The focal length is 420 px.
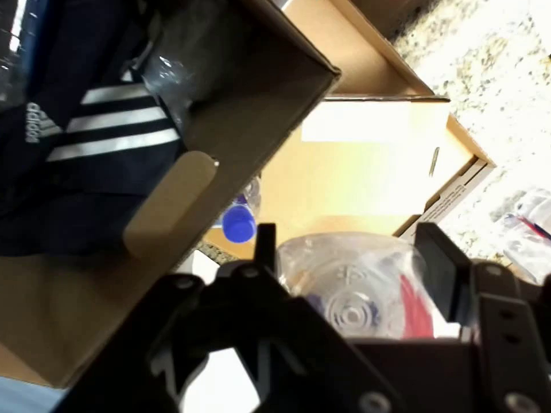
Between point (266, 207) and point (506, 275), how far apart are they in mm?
445

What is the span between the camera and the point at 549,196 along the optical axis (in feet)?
2.169

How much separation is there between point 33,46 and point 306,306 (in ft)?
0.906

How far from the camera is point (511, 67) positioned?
0.584 metres

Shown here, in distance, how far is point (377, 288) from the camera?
14.8 cm

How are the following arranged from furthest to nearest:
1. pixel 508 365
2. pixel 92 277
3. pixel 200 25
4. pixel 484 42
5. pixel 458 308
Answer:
pixel 484 42 → pixel 92 277 → pixel 200 25 → pixel 458 308 → pixel 508 365

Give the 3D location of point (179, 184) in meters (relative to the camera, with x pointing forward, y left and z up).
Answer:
(0.318, 0.072, 0.017)

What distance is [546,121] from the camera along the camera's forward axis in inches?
25.67

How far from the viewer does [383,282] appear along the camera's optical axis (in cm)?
14.9

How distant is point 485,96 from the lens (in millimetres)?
598

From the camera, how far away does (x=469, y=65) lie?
1.857 feet

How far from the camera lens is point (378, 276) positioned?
0.150m

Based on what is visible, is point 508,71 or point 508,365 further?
point 508,71

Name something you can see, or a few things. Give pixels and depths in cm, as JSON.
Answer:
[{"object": "soft dark garment", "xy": [85, 189], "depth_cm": 34.2}]

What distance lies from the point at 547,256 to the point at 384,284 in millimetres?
612

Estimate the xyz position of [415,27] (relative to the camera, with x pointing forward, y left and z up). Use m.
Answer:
(0.517, -0.171, 0.220)

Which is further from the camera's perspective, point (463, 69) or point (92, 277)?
point (463, 69)

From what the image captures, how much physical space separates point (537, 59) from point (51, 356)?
0.683 metres
